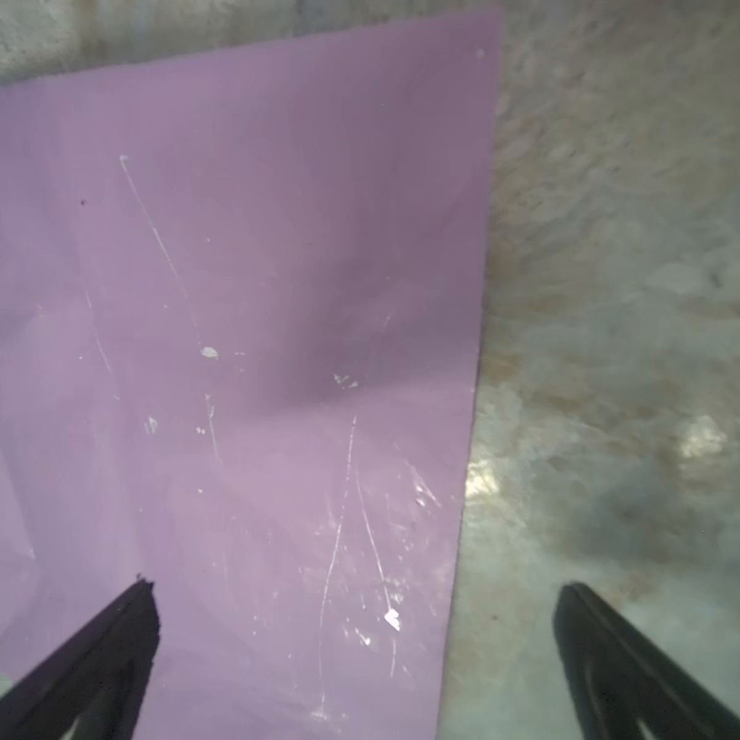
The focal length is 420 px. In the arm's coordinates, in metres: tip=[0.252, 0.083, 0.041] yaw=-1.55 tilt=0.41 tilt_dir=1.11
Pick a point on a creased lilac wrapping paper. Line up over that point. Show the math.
Creased lilac wrapping paper: at (140, 281)
Where the gripper would land: (406, 521)
Offset right in the picture ≈ -0.089 m
Offset up in the picture ≈ 0.063 m
Picture right, in the arm's axes = (cos(yaw), sin(yaw)) = (cos(-1.55), sin(-1.55)) = (0.021, -1.000)
Picture up, in the arm's axes = (-sin(yaw), cos(yaw)) = (1.000, 0.021)
Move = offset right × picture right + offset up × picture up = -0.089 × (0.021, -1.000) + 0.063 × (1.000, 0.021) = (0.061, 0.090) m
Goal = tip + move = (0.252, 0.083) + (0.061, 0.090) = (0.313, 0.173) m
Distance to move = √(0.061² + 0.090²) = 0.109 m
Lined up already (within 0.02 m)? 0.109 ≥ 0.02, so no
